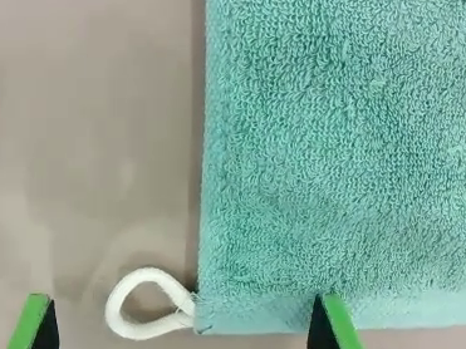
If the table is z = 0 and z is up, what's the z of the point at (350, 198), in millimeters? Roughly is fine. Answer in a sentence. It's 0 mm up.
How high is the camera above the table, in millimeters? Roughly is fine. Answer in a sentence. The camera is at 123 mm.
